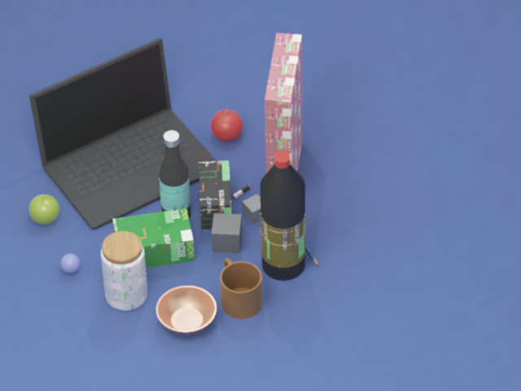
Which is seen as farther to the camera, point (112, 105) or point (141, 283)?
point (112, 105)

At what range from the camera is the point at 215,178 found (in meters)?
4.453

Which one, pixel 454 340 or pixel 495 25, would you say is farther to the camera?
pixel 495 25

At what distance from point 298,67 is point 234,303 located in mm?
500

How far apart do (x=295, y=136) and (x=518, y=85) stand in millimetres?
587

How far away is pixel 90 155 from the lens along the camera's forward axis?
4.588 meters

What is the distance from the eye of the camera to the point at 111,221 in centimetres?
446.8

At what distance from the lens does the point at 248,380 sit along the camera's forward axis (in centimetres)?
418.7

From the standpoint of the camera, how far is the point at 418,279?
14.284 feet

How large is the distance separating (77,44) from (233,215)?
67.5 centimetres

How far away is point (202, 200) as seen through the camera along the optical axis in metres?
4.411

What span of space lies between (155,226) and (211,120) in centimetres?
38.7

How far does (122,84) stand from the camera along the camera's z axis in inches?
179.58

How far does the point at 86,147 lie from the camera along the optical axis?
4604mm

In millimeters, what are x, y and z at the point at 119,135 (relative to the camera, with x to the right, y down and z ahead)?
(-300, -127, 4628)

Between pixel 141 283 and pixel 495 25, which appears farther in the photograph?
pixel 495 25

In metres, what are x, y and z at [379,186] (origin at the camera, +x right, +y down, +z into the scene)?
(0.248, -0.018, 4.530)
